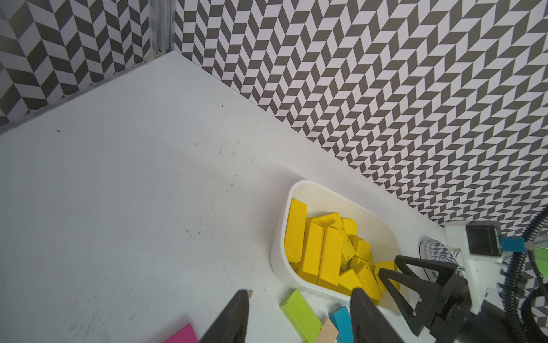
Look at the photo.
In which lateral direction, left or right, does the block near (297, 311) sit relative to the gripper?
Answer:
right
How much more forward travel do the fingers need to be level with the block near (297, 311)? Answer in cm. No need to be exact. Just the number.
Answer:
10
